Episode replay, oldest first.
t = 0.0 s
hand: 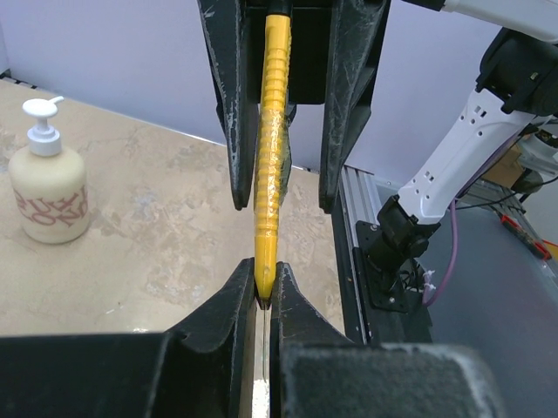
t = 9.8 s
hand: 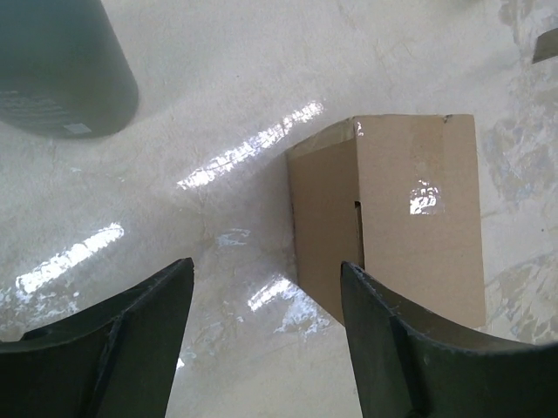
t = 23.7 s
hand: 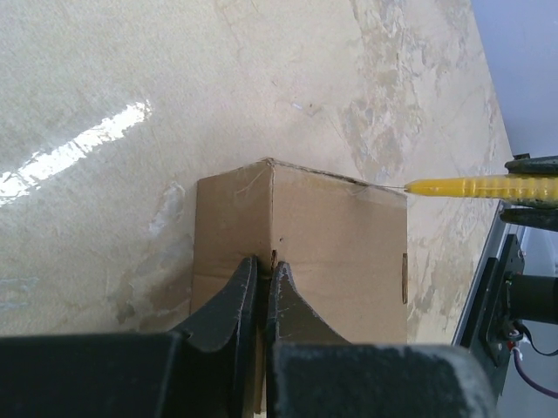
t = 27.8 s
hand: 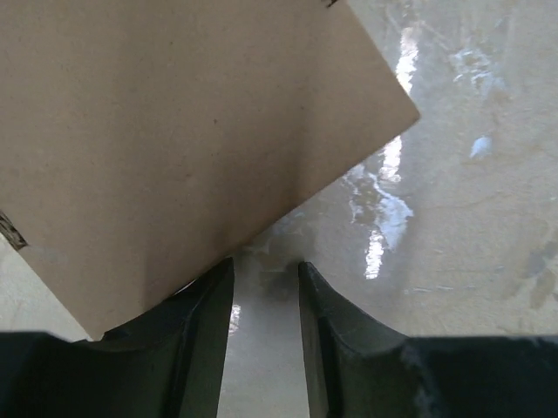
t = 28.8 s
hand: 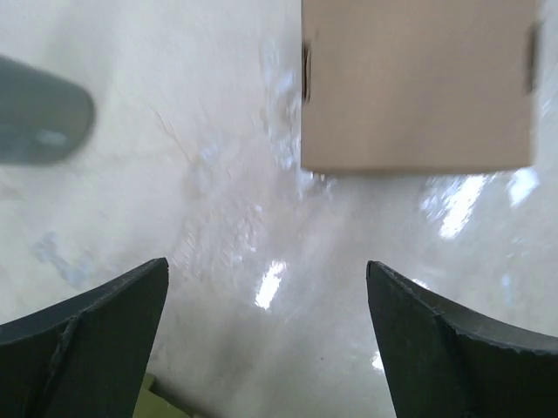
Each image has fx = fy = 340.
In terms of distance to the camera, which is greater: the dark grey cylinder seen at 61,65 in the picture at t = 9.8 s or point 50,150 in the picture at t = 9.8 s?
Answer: Point 50,150 in the picture at t = 9.8 s.
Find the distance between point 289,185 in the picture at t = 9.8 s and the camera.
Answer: 250 millimetres.
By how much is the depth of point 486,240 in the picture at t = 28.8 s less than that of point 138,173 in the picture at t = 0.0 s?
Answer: 374 millimetres.
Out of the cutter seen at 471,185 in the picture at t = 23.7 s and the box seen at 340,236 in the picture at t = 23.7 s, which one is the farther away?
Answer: The box.
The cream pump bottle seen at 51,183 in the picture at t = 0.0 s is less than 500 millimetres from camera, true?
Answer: Yep.
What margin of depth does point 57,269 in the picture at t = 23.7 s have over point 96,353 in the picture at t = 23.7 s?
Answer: 107 millimetres.
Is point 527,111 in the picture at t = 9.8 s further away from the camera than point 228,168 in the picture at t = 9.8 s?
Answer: Yep.
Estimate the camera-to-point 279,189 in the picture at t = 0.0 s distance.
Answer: 128 millimetres.
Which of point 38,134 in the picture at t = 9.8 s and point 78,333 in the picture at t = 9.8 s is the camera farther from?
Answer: Point 38,134 in the picture at t = 9.8 s.
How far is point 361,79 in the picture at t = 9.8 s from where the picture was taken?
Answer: 264 millimetres.
